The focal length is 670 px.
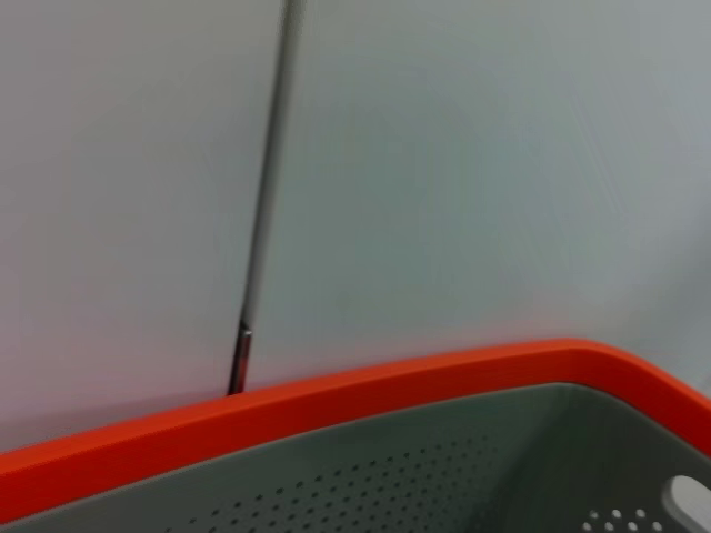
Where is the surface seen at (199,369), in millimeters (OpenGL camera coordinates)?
(-57, -38, -259)

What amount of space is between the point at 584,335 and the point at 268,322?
8.12 inches

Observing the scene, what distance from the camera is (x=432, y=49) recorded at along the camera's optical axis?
239 mm

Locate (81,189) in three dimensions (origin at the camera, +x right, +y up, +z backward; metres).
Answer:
(-0.079, 0.024, -0.203)

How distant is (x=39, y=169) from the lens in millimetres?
194

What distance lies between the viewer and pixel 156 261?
0.227 metres

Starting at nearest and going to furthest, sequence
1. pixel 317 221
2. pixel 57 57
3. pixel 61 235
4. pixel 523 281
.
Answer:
pixel 57 57
pixel 61 235
pixel 317 221
pixel 523 281

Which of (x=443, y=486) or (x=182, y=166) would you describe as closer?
(x=182, y=166)

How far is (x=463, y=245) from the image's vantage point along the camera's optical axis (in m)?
0.298

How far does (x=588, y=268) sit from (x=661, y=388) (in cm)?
7.0

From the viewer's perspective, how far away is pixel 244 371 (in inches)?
10.63

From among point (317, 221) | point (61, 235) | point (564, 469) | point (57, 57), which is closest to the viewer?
point (57, 57)

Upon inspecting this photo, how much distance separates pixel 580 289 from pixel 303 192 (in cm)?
18.9

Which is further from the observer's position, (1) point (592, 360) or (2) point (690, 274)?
(2) point (690, 274)

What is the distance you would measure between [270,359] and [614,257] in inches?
7.92

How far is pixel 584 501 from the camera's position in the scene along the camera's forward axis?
1.257 feet

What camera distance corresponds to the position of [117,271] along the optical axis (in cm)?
22.2

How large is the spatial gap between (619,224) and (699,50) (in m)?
0.089

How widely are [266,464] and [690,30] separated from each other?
0.875 ft

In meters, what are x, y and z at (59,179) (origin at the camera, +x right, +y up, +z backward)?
(-0.084, 0.027, -0.198)

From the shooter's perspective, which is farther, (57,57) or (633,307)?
(633,307)

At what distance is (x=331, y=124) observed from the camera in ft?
0.763

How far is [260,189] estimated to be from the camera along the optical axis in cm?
23.3
